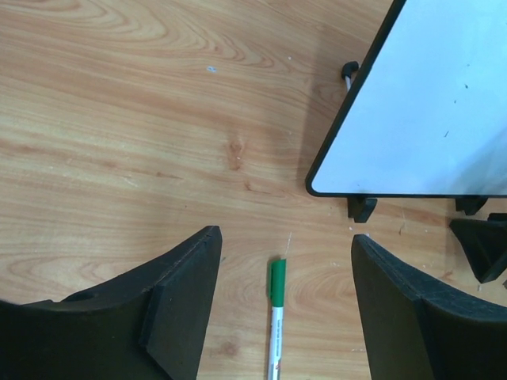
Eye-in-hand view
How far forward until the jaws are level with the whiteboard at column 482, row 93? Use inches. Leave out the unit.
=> 5.9
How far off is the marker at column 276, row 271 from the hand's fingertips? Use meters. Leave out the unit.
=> 0.163
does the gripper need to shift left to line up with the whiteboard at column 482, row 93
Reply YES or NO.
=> NO
